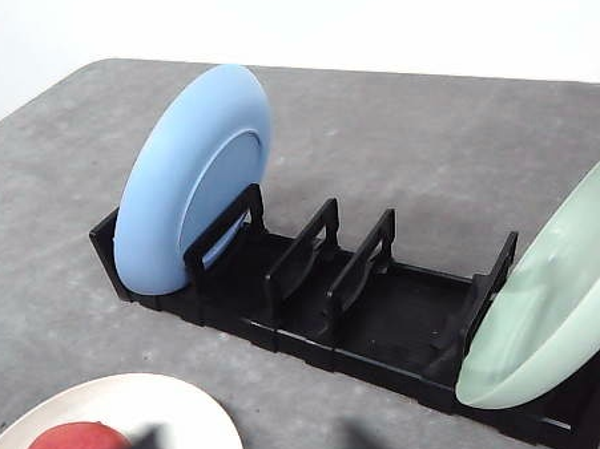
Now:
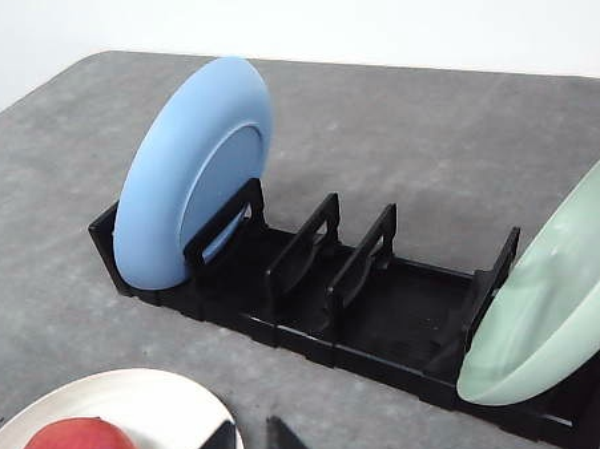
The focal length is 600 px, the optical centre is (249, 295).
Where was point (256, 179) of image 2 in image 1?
[255, 185]
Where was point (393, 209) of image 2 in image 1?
[391, 214]
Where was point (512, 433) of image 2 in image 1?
[511, 437]
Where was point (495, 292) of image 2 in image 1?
[493, 296]
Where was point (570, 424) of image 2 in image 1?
[568, 427]
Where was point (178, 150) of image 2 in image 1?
[178, 156]
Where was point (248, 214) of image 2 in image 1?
[247, 219]
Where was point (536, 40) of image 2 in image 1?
[534, 46]
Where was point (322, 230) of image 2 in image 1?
[321, 235]
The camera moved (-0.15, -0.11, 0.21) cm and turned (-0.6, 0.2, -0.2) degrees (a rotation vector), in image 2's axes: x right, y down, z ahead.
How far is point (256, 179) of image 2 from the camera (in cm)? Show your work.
Match in image 1: (255, 185)
Lens distortion: small
With the camera's turn undone = (255, 185) rotated by (0.6, -0.2, 0.2) degrees = (253, 179)
Parallax in x = 253 - 256 = -3 px, too small to triangulate
Depth by eye ≈ 52.5 cm
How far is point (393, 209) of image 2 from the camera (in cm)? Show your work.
Match in image 1: (391, 214)
Lens distortion: small
With the camera's turn undone = (391, 214) rotated by (0.6, -0.2, 0.2) degrees = (389, 208)
Parallax in x = 389 - 393 = -4 px, too small to triangulate
Depth by eye ≈ 46.1 cm
